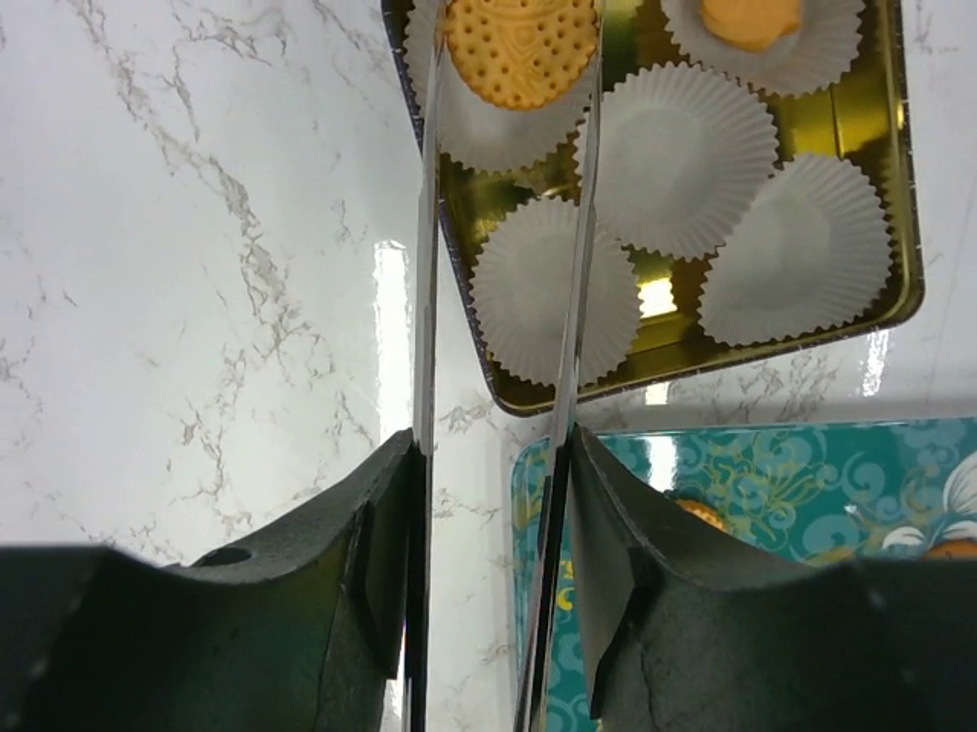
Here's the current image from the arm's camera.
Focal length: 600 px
Should the end effector go left or right so it's aligned with the teal tray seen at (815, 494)?
Right.
Robot, is the patterned round cookie seen at (521, 52) under 12 in from your finger tips? Reply YES or NO.
YES.
I want to know how far the teal tray is from the camera.
11.8 in.
Left or right: where is the gold tin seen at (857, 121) relative to the jaws?
Right.
How far away from the viewer does the gold tin sit?
8.9 in.
